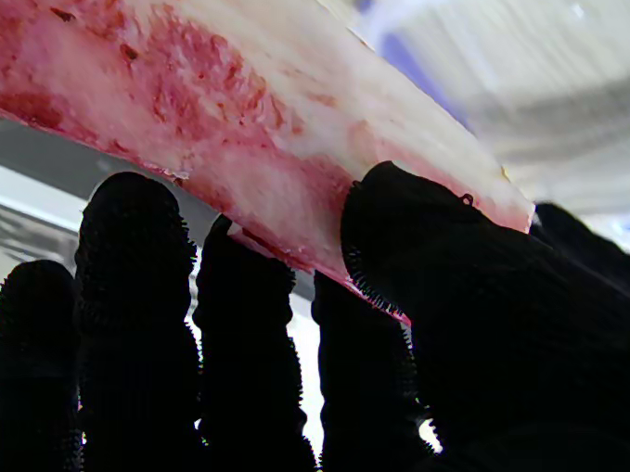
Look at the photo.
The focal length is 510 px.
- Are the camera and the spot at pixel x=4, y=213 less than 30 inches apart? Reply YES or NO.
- YES
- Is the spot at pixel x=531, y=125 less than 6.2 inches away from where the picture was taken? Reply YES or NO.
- NO
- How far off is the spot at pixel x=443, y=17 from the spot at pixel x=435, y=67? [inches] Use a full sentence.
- Measured in 3D, the distance from the spot at pixel x=435, y=67 to the spot at pixel x=443, y=17 is 1.7 inches.
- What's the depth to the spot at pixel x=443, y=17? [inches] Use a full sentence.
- The range from the camera to the spot at pixel x=443, y=17 is 11.4 inches.
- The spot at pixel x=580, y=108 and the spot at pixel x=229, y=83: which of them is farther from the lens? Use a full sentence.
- Between the spot at pixel x=580, y=108 and the spot at pixel x=229, y=83, the greater distance from the camera belongs to the spot at pixel x=580, y=108.
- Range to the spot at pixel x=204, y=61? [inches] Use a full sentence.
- Measured from the camera, the spot at pixel x=204, y=61 is 3.9 inches away.
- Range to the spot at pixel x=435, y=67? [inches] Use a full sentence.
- The spot at pixel x=435, y=67 lies at roughly 12.9 inches from the camera.
